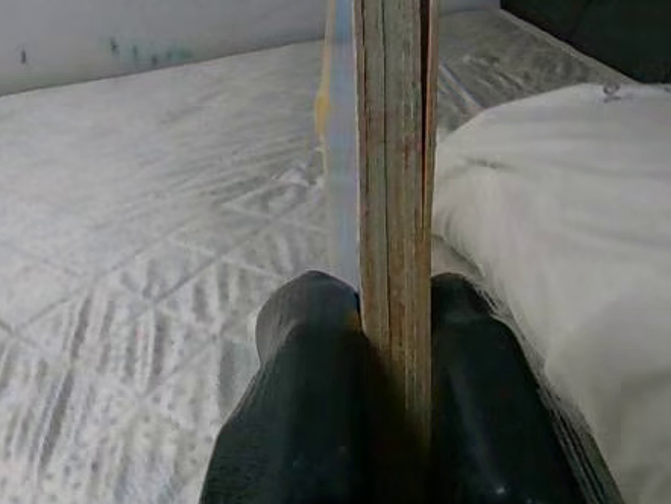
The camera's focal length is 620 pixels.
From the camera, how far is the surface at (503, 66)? The camera sees the surface at (503, 66) at a depth of 1.104 metres.
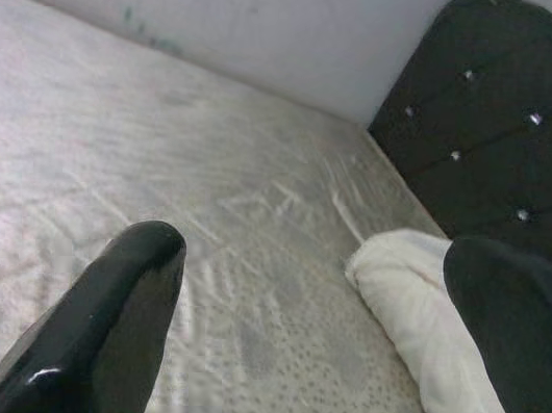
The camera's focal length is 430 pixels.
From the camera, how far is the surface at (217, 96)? The camera sees the surface at (217, 96) at a depth of 1.184 metres.
